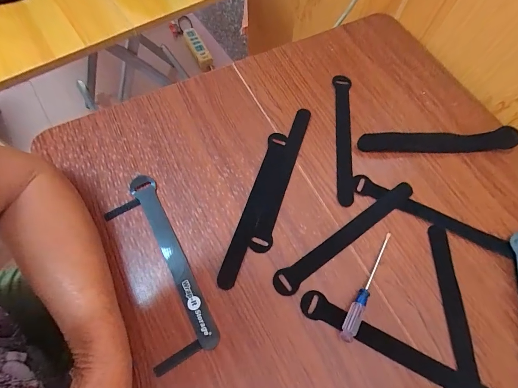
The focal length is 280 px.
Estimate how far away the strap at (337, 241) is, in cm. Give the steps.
Edges: (276, 290), (406, 182)
True size across the line of sight ≈ 19.0 cm
Size in pixels = √((406 − 276)² + (290 − 182)²) = 169 px
Depth = focal length × true size ÷ size in pixels = 280 × 19.0 ÷ 169 = 31.5 cm
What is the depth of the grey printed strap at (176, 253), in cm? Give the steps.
Edges: (137, 175), (212, 349)
True size across the line of sight ≈ 20.2 cm
Size in pixels = √((212 − 137)² + (349 − 175)²) = 189 px
Depth = focal length × true size ÷ size in pixels = 280 × 20.2 ÷ 189 = 29.9 cm
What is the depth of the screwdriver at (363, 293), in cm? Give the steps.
Edges: (387, 233), (346, 341)
True size across the line of sight ≈ 12.0 cm
Size in pixels = √((387 − 346)² + (341 − 233)²) = 116 px
Depth = focal length × true size ÷ size in pixels = 280 × 12.0 ÷ 116 = 29.0 cm
